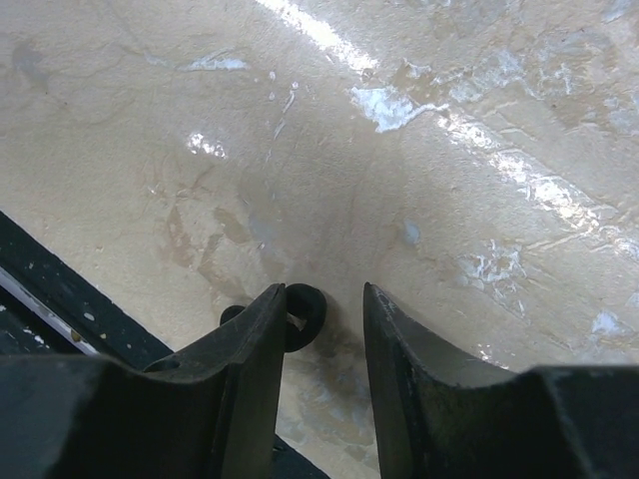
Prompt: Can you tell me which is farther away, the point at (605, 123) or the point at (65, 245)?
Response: the point at (65, 245)

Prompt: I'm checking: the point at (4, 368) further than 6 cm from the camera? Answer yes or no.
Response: no

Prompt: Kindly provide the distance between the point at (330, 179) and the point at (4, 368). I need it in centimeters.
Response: approximately 12.8 cm

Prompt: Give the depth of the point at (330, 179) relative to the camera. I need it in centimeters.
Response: approximately 15.3 cm

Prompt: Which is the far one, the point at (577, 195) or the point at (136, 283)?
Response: the point at (136, 283)

